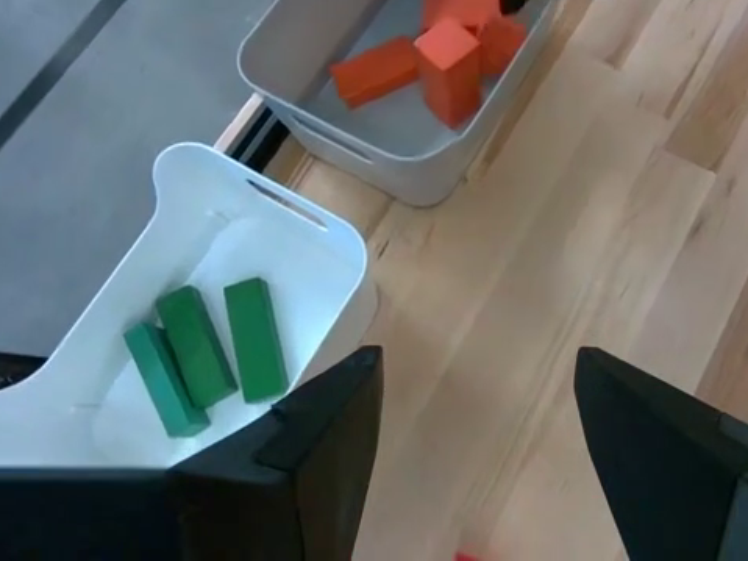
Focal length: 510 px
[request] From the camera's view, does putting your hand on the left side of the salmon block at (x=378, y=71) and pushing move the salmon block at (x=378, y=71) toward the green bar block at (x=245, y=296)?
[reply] No.
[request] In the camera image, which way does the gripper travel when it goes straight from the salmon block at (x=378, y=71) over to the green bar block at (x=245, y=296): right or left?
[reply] Left.
